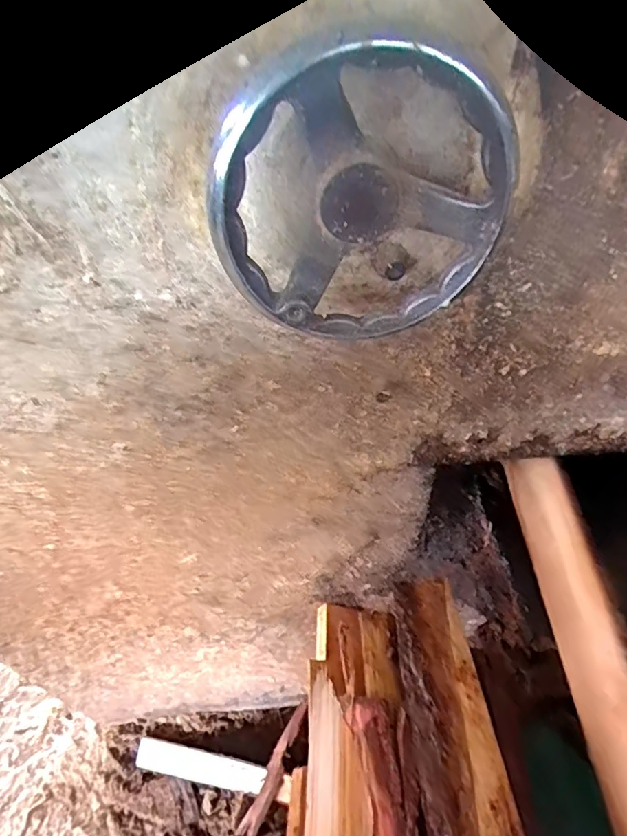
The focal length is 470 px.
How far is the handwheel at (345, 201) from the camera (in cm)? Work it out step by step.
Endpoints: (363, 25), (363, 339)
True size ≈ 17.5 cm
Apparent size = 339 − 25 = 314 px
Depth = focal length × true size ÷ apparent size = 470 × 17.5 ÷ 314 = 26.2 cm
